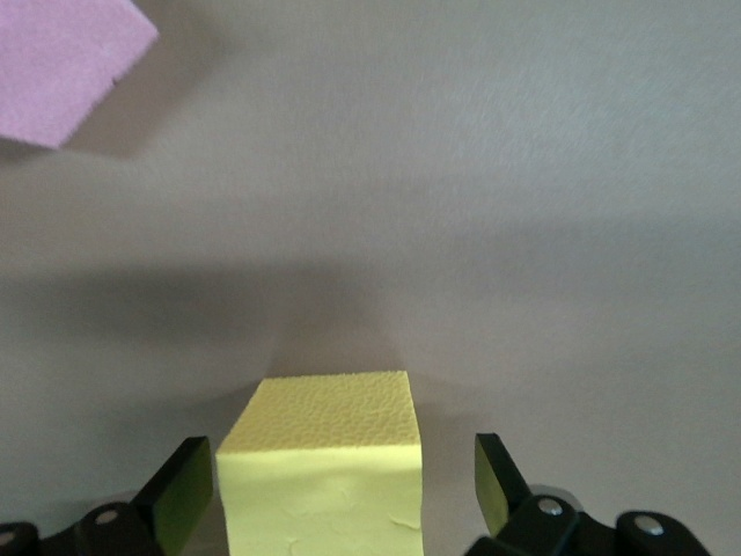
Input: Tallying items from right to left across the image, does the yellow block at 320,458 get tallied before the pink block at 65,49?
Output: Yes.
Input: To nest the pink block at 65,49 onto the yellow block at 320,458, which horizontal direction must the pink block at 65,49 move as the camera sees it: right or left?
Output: Right.
